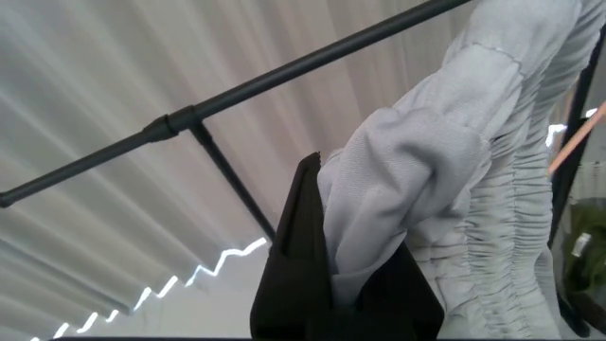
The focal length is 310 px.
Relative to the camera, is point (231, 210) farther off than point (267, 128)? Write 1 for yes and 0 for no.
1
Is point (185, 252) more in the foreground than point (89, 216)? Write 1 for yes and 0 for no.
0
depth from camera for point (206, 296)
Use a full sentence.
The distance between the lens and point (206, 296) is 5.2 ft.
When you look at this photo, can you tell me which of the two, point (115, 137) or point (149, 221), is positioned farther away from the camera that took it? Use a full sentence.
Looking at point (115, 137) and point (149, 221), the one further back is point (149, 221).
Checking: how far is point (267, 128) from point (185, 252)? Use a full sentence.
In the real scene, point (267, 128) and point (185, 252) are separated by 2.7 ft, point to point.
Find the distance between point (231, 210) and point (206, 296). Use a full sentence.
The straight-line distance between point (231, 210) and point (206, 296) is 1.6 ft.
